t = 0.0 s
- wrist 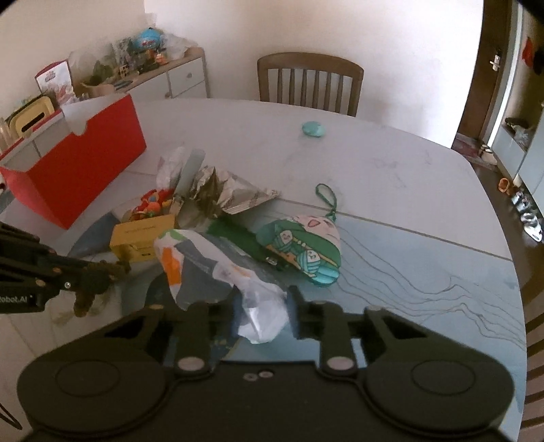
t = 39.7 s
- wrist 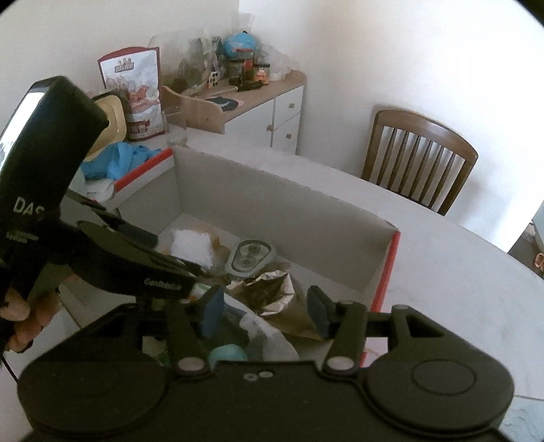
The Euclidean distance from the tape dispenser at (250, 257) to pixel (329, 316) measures 18 centimetres.
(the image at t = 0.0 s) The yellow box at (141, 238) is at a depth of 22 centimetres.
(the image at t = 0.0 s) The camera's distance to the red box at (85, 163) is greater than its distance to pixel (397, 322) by 20 centimetres.
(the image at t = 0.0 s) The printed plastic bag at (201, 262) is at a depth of 15 centimetres.
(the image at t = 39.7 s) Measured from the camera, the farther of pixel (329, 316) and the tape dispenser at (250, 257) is the tape dispenser at (250, 257).
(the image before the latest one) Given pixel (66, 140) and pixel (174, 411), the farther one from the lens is pixel (66, 140).
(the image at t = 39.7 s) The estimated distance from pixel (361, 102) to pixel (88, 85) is 97 centimetres.
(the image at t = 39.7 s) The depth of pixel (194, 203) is 33 centimetres.
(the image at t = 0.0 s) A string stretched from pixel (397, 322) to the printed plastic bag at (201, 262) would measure 12 centimetres.
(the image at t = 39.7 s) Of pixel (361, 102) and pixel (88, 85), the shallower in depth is pixel (88, 85).
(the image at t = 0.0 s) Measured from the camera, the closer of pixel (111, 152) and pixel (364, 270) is pixel (364, 270).
